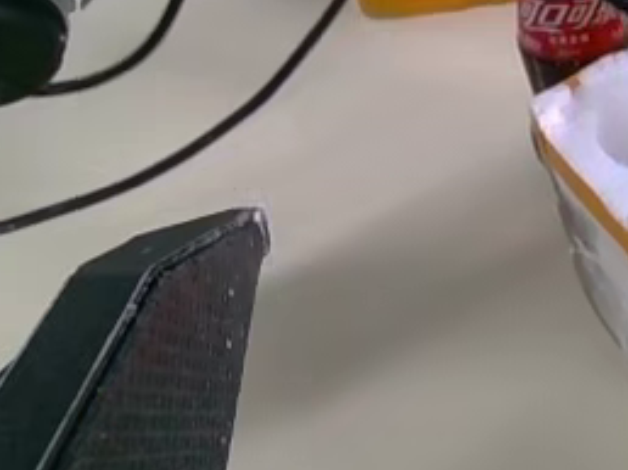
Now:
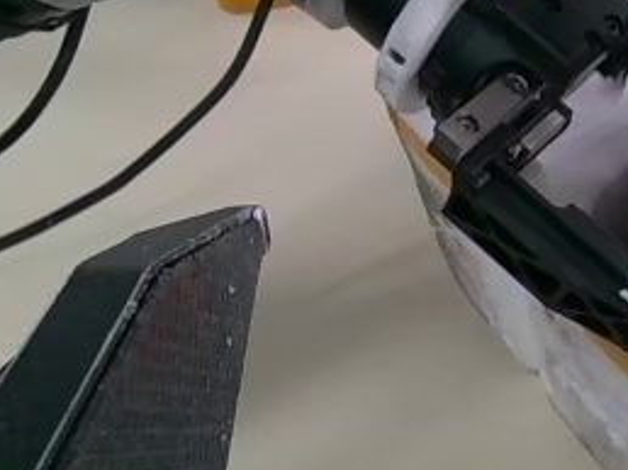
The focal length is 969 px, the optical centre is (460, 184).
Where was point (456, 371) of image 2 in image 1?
[586, 390]
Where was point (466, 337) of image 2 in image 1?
[596, 357]
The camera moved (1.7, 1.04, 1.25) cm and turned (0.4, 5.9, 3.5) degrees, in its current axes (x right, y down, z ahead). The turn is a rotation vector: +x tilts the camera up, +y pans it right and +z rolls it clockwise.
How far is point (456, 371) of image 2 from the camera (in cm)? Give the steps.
Same point in image 1: (586, 390)
Lens distortion: small
With the camera's turn undone = (586, 390) rotated by (-0.4, -5.9, -3.5) degrees = (498, 390)
Shift in x = 498 − 456 = 42 px
Pixels from centre = 498 − 460 = 38 px
Depth = (focal length × move right − pixels from centre × move ahead) ÷ shift = (969 × 1.7 − 38 × 1.25) ÷ 42 = (1647.3 − 47.5) ÷ 42 = 1599.8 ÷ 42 = 38.1 cm
